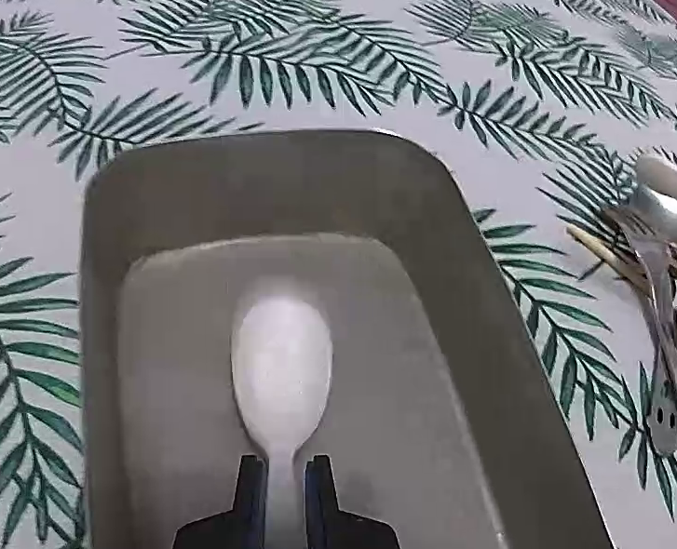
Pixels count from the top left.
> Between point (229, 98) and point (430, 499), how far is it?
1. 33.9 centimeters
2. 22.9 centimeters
2
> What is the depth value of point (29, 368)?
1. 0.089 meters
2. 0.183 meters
2
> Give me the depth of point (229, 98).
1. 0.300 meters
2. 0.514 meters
1
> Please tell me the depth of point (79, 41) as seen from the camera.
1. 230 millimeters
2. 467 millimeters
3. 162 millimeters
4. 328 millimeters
4
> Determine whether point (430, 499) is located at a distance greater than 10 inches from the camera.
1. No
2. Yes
1
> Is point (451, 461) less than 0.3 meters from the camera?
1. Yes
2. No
1
